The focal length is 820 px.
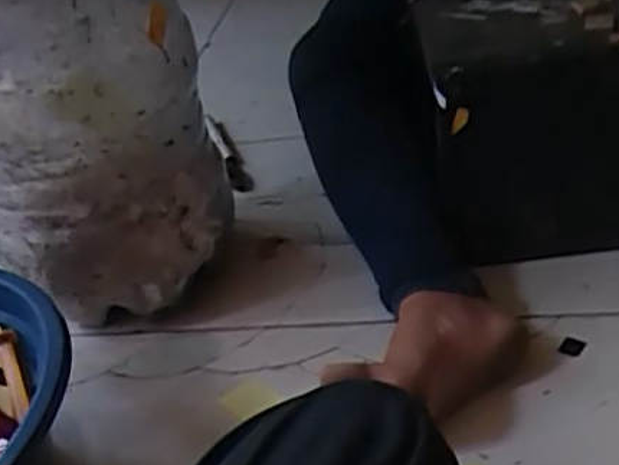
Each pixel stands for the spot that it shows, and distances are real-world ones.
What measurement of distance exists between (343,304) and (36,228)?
29.9 centimetres

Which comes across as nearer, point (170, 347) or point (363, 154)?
point (170, 347)

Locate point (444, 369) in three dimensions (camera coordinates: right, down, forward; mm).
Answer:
(107, 108, 649)

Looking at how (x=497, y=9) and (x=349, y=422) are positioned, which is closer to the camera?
(x=349, y=422)

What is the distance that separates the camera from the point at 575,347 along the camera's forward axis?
0.700m

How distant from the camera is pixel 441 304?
2.214 ft

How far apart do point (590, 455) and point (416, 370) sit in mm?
142

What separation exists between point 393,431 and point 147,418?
0.349 m

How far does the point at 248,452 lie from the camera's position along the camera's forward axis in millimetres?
440

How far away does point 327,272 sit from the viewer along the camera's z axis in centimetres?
85.1

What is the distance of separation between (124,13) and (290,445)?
48.3 centimetres

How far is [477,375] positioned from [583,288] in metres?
0.158

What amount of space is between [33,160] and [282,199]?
1.083 ft

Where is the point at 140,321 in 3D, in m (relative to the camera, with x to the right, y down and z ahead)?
(-0.171, 0.090, 0.832)

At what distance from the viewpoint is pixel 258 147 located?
1.233m

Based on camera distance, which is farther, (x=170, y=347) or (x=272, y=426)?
(x=170, y=347)

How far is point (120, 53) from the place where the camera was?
795 millimetres

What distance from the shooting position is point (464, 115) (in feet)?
2.400

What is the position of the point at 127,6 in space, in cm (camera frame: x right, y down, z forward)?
(-16.4, -20.4, 74.9)

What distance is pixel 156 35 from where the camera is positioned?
77.8cm

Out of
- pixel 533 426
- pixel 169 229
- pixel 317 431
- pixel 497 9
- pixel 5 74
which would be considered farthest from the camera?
pixel 497 9

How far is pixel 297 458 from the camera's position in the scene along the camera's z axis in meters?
0.426

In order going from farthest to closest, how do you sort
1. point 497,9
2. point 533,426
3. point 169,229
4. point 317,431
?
1. point 497,9
2. point 169,229
3. point 533,426
4. point 317,431
